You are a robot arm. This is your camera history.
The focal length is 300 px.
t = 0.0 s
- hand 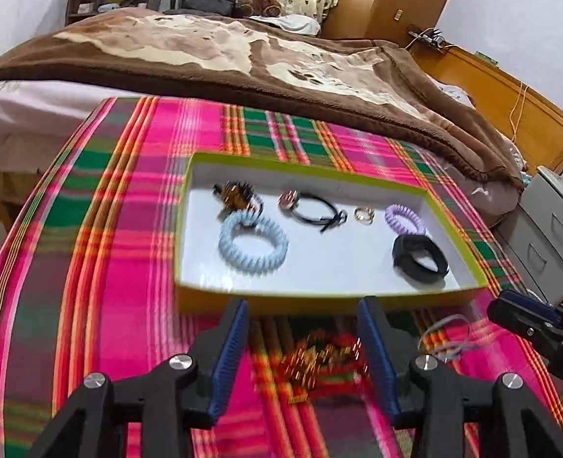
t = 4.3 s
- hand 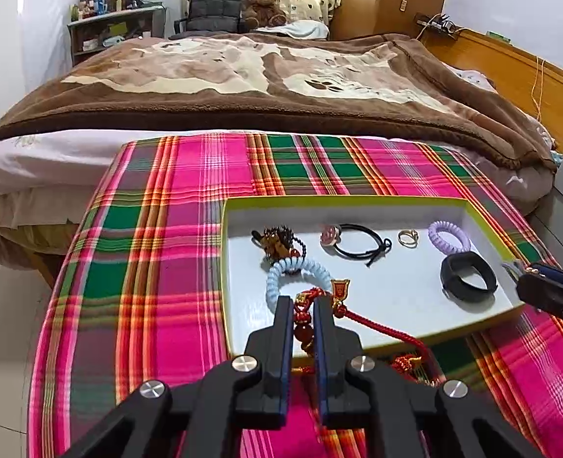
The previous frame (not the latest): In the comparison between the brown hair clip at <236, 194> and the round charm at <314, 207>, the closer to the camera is the brown hair clip.
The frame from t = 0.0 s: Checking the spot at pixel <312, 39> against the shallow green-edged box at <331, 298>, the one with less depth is the shallow green-edged box at <331, 298>.
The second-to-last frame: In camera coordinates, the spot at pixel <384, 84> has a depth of 50 inches.
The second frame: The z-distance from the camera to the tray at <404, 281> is 10 inches.
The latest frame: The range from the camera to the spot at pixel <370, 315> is 9 inches.
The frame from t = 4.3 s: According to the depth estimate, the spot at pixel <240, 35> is 59 inches from the camera.
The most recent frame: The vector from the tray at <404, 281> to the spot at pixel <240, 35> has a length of 70 inches.
